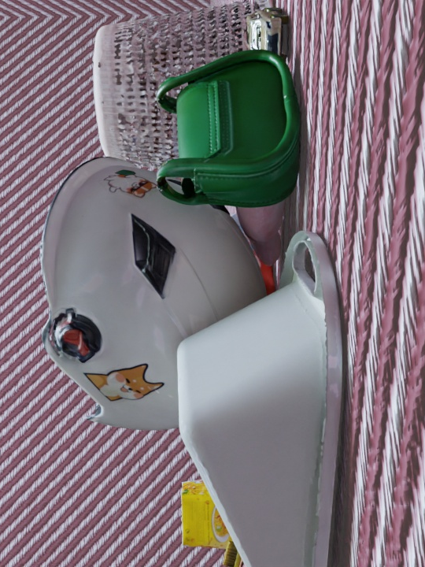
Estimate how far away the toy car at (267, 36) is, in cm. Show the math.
Edges: (280, 8), (280, 56)
Real span: about 4.4 cm
Span in the image = 56 - 8 = 48 px
Focal length: about 720 px
Depth = focal length * real span / span in the image = 720 * 4.4 / 48 = 66.0 cm
